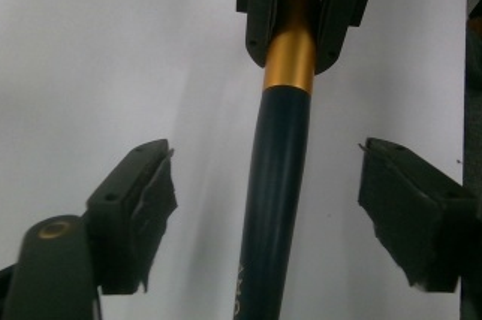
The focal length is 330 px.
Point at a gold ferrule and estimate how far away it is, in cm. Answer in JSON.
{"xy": [291, 59], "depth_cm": 10.5}
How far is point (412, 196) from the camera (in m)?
0.072
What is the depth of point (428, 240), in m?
0.067
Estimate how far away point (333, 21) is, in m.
0.106
